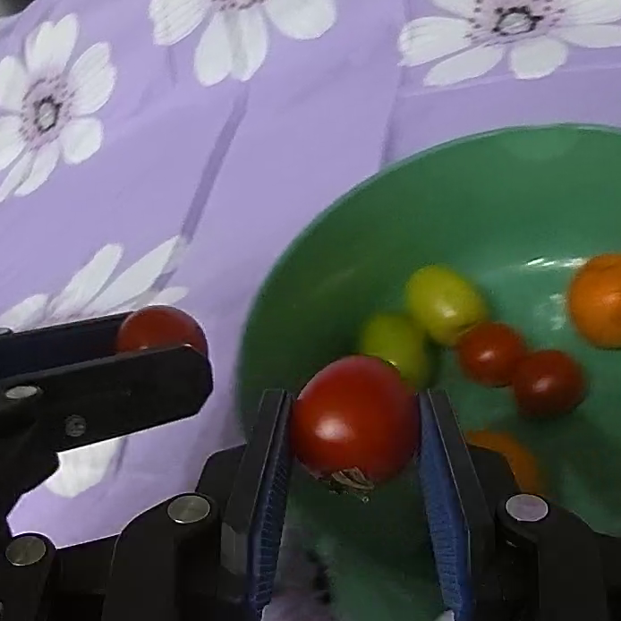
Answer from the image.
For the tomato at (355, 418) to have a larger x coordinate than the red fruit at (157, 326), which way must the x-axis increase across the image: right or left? right
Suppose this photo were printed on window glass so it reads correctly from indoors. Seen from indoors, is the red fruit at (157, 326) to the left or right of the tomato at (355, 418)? left
